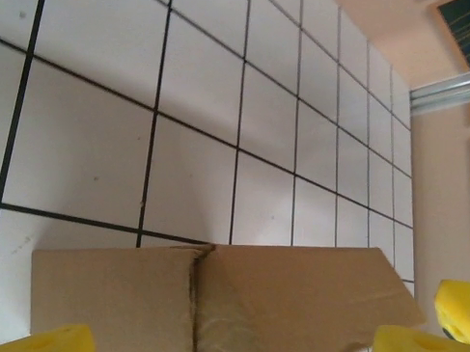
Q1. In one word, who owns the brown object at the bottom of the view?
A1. Unknown

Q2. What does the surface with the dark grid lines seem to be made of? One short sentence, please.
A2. It seems to be made of ceramic tiles.

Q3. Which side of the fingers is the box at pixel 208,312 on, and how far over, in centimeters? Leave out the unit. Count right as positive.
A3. -0.7

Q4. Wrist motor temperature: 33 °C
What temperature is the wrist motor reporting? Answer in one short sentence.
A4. The wrist motor is reporting 33 °C.

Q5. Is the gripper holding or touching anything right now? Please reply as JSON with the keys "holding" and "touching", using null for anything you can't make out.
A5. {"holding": null, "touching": null}

